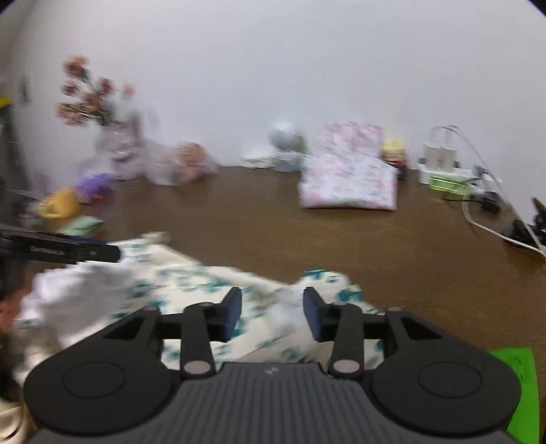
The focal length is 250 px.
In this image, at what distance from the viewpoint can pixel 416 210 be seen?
398mm

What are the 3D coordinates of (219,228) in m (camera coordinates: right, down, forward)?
(-0.092, -0.005, 0.422)

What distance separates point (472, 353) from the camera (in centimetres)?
5.0

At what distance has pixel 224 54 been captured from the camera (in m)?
0.62

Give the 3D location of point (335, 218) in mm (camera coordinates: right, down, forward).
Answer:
(101, -22, 407)

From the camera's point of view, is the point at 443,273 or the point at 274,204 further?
the point at 274,204

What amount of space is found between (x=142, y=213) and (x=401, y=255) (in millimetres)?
532

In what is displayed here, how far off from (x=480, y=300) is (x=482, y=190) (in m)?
0.32

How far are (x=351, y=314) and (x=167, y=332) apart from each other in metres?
0.07

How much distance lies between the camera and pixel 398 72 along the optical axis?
483 millimetres

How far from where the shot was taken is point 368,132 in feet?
1.60

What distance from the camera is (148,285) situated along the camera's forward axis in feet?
0.93

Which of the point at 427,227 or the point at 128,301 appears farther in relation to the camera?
the point at 427,227

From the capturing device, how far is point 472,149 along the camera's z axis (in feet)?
1.58

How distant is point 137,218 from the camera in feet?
1.69

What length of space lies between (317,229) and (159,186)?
1.759ft

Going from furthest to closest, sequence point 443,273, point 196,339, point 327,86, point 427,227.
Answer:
point 327,86 → point 427,227 → point 443,273 → point 196,339

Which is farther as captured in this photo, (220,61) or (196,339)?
(220,61)

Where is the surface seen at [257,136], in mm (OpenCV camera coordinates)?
(-49, -283, 724)

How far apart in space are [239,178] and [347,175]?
0.33 meters

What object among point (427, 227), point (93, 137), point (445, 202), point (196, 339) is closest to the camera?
point (196, 339)

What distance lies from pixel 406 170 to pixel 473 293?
452 mm

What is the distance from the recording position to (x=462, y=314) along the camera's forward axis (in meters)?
0.20
